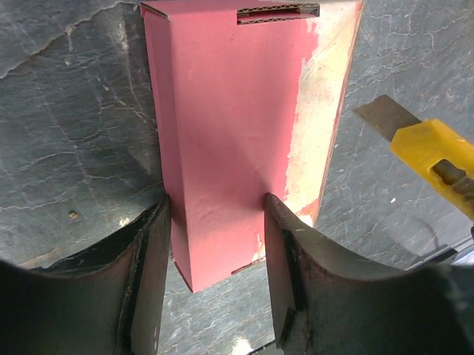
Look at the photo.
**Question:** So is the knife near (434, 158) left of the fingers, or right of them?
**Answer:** right

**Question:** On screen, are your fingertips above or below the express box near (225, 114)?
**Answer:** below

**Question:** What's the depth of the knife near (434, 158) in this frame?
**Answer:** ~11.3cm

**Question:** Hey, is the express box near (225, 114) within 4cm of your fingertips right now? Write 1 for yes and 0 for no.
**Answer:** 0

